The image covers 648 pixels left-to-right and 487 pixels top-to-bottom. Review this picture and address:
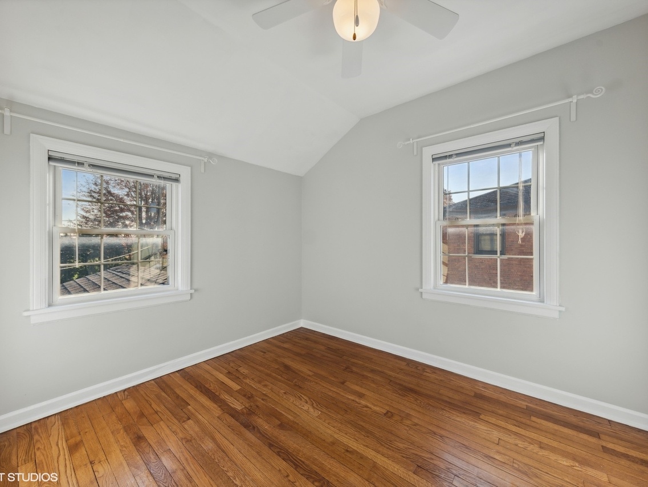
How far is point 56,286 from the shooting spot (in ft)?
7.04

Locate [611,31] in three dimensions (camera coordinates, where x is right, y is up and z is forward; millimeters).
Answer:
(2025, 1487, 1882)

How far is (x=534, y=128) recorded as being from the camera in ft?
7.06

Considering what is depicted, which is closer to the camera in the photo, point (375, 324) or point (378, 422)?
point (378, 422)

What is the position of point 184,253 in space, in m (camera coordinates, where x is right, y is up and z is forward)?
(-1.41, -0.10, 2.80)

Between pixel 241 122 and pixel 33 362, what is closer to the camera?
pixel 33 362

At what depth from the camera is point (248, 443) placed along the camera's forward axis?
5.70 ft

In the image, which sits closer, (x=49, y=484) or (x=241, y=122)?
(x=49, y=484)

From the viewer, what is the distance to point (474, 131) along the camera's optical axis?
2.48 m

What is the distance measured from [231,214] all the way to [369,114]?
2.00 m

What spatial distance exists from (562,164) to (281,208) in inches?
114

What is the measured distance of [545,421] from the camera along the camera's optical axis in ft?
6.17

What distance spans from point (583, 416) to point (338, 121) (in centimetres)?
344

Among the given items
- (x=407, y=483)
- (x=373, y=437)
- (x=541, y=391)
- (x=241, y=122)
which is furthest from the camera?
(x=241, y=122)

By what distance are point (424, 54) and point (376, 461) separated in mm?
2885

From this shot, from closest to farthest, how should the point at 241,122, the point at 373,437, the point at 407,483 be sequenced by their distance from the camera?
the point at 407,483 < the point at 373,437 < the point at 241,122

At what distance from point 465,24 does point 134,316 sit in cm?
350

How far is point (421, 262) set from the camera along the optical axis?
9.21 ft

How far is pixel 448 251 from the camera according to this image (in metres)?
2.73

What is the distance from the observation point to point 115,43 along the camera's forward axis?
72.1 inches

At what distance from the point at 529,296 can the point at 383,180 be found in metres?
1.78

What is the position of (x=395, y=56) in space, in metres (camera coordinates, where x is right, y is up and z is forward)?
(0.58, 1.52, 2.21)

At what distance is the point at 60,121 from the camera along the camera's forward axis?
83.2 inches
